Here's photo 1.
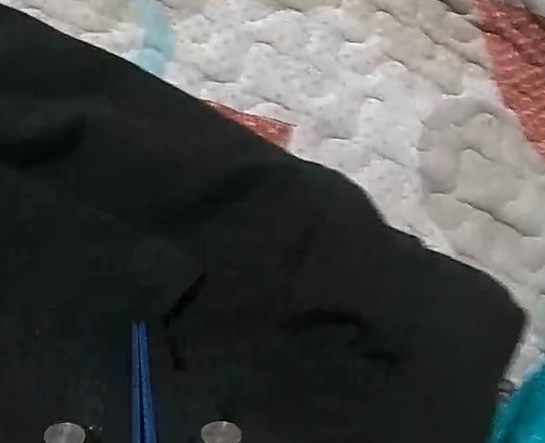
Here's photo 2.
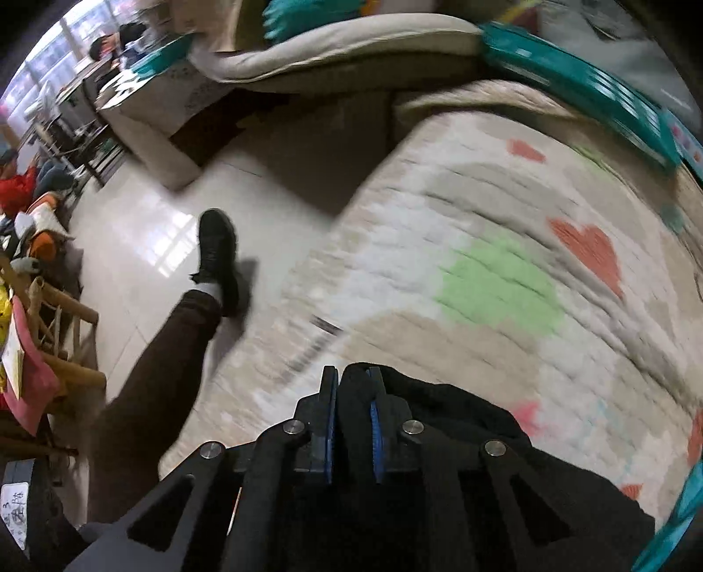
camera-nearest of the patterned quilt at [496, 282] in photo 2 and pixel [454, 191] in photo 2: The patterned quilt at [496, 282] in photo 2
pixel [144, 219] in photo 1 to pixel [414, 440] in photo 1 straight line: 10 cm
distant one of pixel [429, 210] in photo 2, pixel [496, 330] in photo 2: Pixel [429, 210] in photo 2
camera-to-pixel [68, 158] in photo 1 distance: 13 cm
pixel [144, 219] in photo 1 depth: 13 cm
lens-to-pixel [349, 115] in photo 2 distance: 79 cm
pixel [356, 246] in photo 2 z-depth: 21 cm
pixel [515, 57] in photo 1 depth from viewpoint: 22 cm
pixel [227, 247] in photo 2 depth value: 53 cm
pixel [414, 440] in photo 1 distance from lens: 13 cm
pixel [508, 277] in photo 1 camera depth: 19 cm
